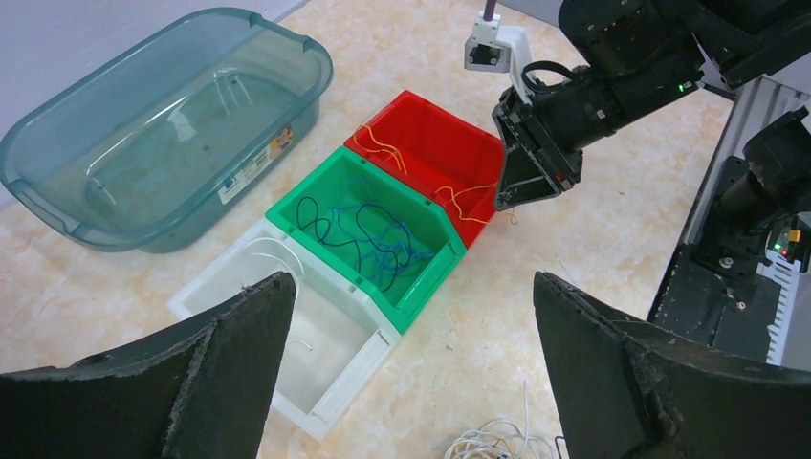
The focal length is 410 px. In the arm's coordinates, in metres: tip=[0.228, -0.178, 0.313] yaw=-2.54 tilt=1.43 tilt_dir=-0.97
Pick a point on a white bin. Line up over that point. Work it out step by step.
White bin: pixel (341, 337)
Spot straight below the gripper: (417, 412)
Gap right in the picture ≈ -0.080 m
Gap up in the picture ≈ 0.073 m
Picture right, in the arm's axes = (cos(yaw), sin(yaw)) = (cos(-2.54), sin(-2.54)) = (-0.824, -0.566)
Picture up, in the arm's axes = (-sin(yaw), cos(yaw)) = (0.566, -0.824)
Move = gap right * picture right + gap up * picture up = -0.080 * (-0.824, -0.566) + 0.073 * (0.566, -0.824) = (0.107, -0.015) m
New position = tip + move = (0.228, -0.178) + (0.107, -0.015) = (0.335, -0.193) m
Length of the move = sqrt(0.107^2 + (-0.015)^2) = 0.108 m
Lined up already (within 0.02 m)? 0.108 >= 0.02, so no
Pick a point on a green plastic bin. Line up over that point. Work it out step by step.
Green plastic bin: pixel (350, 205)
Spot straight below the gripper: (417, 412)
Gap right in the picture ≈ -0.080 m
Gap up in the picture ≈ 0.230 m
Picture right, in the arm's axes = (cos(yaw), sin(yaw)) = (cos(-2.54), sin(-2.54)) = (-0.824, -0.566)
Picture up, in the arm's axes = (-sin(yaw), cos(yaw)) = (0.566, -0.824)
Move = gap right * picture right + gap up * picture up = -0.080 * (-0.824, -0.566) + 0.230 * (0.566, -0.824) = (0.196, -0.144) m
New position = tip + move = (0.228, -0.178) + (0.196, -0.144) = (0.424, -0.322) m
Length of the move = sqrt(0.196^2 + (-0.144)^2) = 0.243 m
Lined up already (within 0.02 m)? 0.243 >= 0.02, so no
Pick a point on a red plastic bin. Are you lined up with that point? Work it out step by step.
Red plastic bin: pixel (451, 155)
Spot straight below the gripper: (417, 412)
Gap right in the picture ≈ 0.046 m
Gap up in the picture ≈ 0.304 m
Picture right, in the arm's axes = (cos(yaw), sin(yaw)) = (cos(-2.54), sin(-2.54)) = (-0.824, -0.566)
Picture up, in the arm's axes = (-sin(yaw), cos(yaw)) = (0.566, -0.824)
Move = gap right * picture right + gap up * picture up = 0.046 * (-0.824, -0.566) + 0.304 * (0.566, -0.824) = (0.134, -0.277) m
New position = tip + move = (0.228, -0.178) + (0.134, -0.277) = (0.362, -0.455) m
Length of the move = sqrt(0.134^2 + (-0.277)^2) = 0.308 m
Lined up (within 0.02 m)? 0.308 >= 0.02, so no
